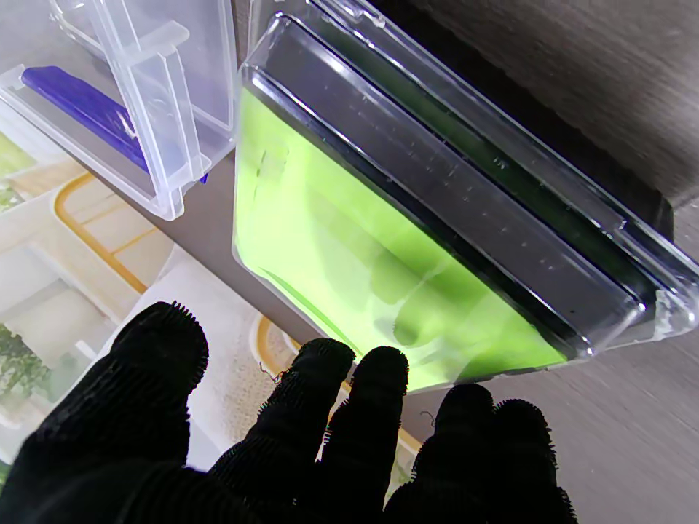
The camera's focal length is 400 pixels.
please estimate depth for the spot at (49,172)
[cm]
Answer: 45.4 centimeters
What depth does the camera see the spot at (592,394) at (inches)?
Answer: 8.1 inches
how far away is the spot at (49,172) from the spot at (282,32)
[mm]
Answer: 491 millimeters
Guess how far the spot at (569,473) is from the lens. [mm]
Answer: 270 millimeters
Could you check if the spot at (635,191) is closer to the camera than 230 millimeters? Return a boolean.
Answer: True
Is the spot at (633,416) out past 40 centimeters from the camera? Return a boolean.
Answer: False
